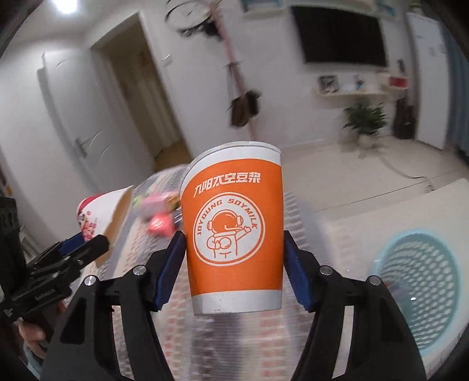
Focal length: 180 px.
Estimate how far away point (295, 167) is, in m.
1.612
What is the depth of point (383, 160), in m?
1.300
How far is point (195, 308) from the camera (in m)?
0.086
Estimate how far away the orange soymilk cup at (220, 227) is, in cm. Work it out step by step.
Actual span ≈ 6.0 cm
Opposite edges: (184, 230), (283, 224)
Span in the image = √((283 − 184)² + (230 − 224)²) = 99 px
Depth = focal length × actual span ÷ span in the image = 180 × 6.0 ÷ 99 = 10.9 cm
